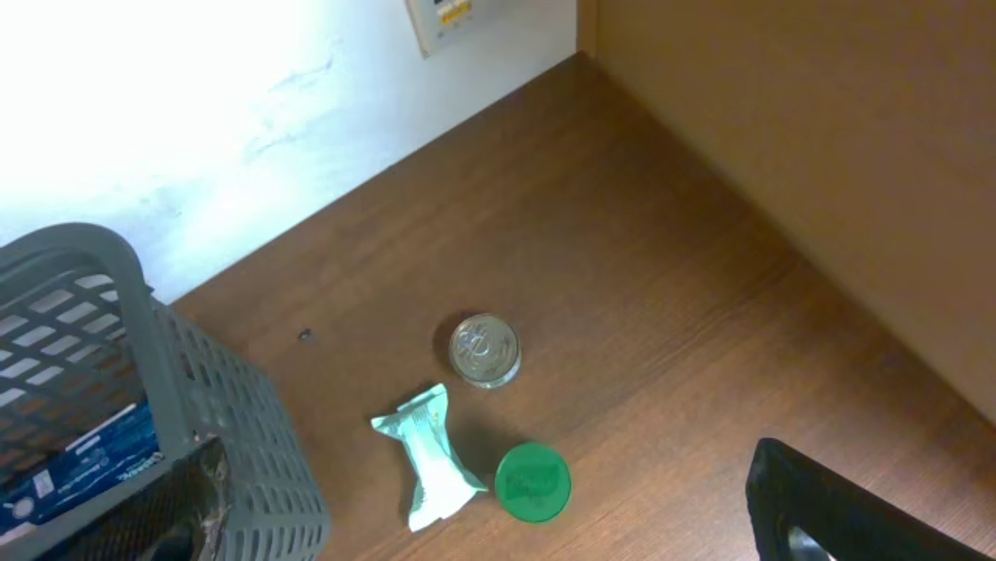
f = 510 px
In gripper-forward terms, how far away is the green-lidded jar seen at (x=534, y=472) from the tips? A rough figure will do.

I'd say 26 cm.

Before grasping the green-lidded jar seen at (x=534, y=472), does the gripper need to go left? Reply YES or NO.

NO

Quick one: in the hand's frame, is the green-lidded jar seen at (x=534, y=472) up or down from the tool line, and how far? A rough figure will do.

Move the gripper 26 cm down.

